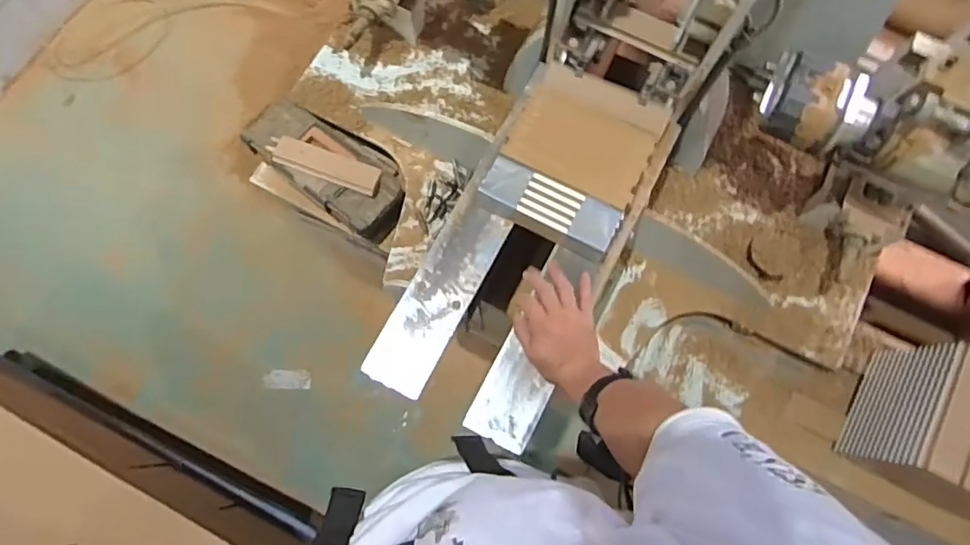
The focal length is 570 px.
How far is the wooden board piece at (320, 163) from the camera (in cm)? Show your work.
Endpoints: (275, 146), (378, 184)
True span ≈ 17.6 cm
Span in pixels = sqrt((378 - 275)^2 + (184 - 146)^2) = 110 px
Depth = focal length * true span / span in pixels = 570 * 17.6 / 110 = 91.2 cm
